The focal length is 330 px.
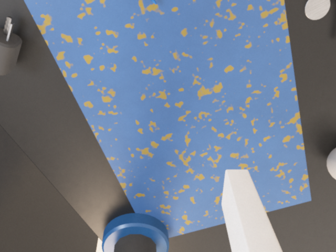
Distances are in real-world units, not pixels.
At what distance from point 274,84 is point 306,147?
9.7 cm

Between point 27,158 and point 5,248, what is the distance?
225 mm

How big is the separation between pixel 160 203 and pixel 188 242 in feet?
0.279

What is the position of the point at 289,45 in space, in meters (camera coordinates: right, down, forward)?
(0.120, -0.079, 0.327)

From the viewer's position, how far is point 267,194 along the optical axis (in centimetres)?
42.5

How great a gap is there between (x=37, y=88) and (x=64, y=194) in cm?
14.4

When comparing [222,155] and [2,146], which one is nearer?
[222,155]

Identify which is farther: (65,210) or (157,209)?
(65,210)

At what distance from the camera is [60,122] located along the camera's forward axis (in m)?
0.357

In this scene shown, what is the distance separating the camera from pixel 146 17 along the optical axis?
1.003 feet

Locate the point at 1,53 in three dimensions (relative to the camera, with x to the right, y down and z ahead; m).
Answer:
(-0.144, -0.063, 0.281)

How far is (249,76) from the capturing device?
34.2 centimetres

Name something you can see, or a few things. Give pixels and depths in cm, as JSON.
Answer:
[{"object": "coin", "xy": [316, 9], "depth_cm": 30.9}]

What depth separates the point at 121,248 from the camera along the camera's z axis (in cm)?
40.8

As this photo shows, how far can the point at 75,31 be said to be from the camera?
308mm

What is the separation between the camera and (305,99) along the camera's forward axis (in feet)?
1.177

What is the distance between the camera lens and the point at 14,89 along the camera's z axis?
334 millimetres

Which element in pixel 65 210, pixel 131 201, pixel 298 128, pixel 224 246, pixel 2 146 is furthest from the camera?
pixel 65 210
